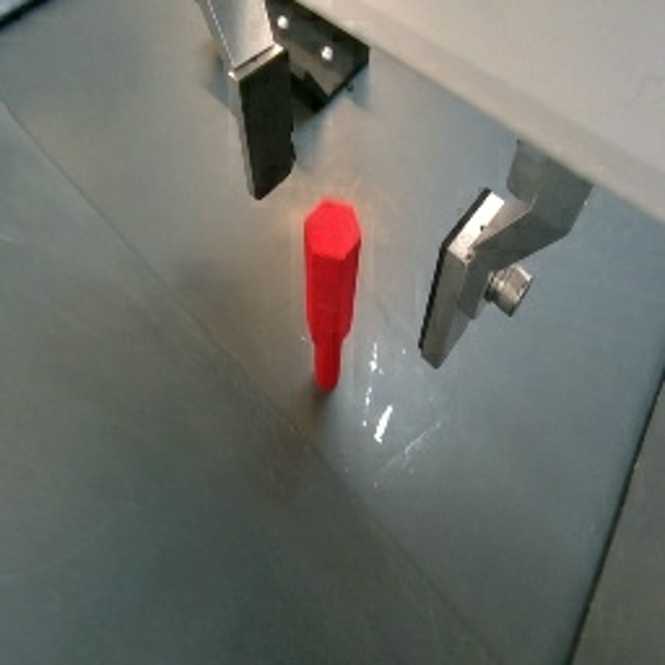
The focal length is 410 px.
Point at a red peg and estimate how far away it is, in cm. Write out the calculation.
Location: (331, 229)
Edges: (307, 294), (354, 294)
Apparent size = 354 − 307 = 47 px
True size ≈ 1.9 cm
Depth = focal length × true size ÷ apparent size = 410 × 1.9 ÷ 47 = 16.6 cm
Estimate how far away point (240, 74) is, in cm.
13.9
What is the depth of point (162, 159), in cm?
30.5
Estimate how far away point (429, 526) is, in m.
0.21
